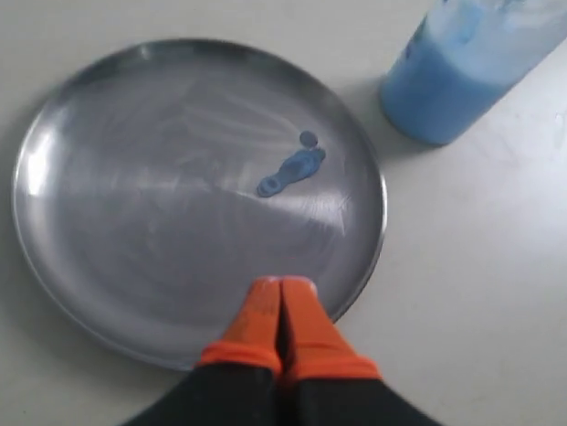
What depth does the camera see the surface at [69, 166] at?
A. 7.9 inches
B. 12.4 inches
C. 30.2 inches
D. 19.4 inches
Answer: B.
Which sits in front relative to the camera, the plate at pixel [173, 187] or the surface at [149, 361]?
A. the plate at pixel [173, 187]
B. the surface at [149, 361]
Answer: B.
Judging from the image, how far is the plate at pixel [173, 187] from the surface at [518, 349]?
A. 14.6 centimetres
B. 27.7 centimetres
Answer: B.
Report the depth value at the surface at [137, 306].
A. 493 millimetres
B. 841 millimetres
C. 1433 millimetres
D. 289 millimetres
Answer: D.
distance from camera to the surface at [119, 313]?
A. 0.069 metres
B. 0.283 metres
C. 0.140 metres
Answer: B.
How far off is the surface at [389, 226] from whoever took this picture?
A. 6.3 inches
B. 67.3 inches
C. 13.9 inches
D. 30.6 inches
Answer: C.
